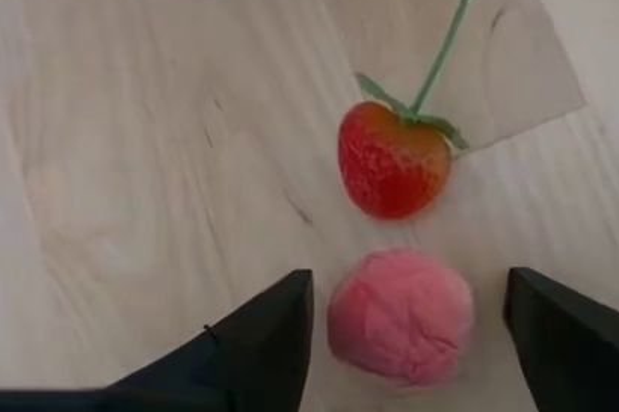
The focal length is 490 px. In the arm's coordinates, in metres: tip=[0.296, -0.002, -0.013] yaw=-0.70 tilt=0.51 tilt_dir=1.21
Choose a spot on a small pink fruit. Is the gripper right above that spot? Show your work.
Small pink fruit: at (400, 317)
Going straight down, the gripper lands at: (410, 287)
Error right in the image ≈ 0.000 m
Error up in the image ≈ -0.005 m
Image right, in the arm's axes = (cos(yaw), sin(yaw)) = (cos(-0.70), sin(-0.70)) = (0.765, -0.644)
Image up, in the arm's axes = (-sin(yaw), cos(yaw)) = (0.644, 0.765)
Move = error right × image right + error up × image up = 0.000 × (0.765, -0.644) + (-0.005) × (0.644, 0.765) = (-0.003, -0.004) m
New position = tip + move = (0.296, -0.002) + (-0.003, -0.004) = (0.293, -0.006) m
Distance to move = √((-0.003)² + (-0.004)²) = 0.005 m
Lined up (within 0.02 m)? 0.005 < 0.02, so yes
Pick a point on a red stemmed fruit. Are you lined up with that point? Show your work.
Red stemmed fruit: at (393, 159)
Going straight down, the gripper lands at: (410, 287)
Error right in the image ≈ -0.001 m
Error up in the image ≈ 0.026 m
Image right, in the arm's axes = (cos(yaw), sin(yaw)) = (cos(-0.70), sin(-0.70)) = (0.765, -0.644)
Image up, in the arm's axes = (-sin(yaw), cos(yaw)) = (0.644, 0.765)
Move = error right × image right + error up × image up = -0.001 × (0.765, -0.644) + 0.026 × (0.644, 0.765) = (0.016, 0.021) m
New position = tip + move = (0.296, -0.002) + (0.016, 0.021) = (0.312, 0.019) m
Distance to move = √(0.016² + 0.021²) = 0.026 m
Lined up (within 0.02 m)? 0.026 ≥ 0.02, so no
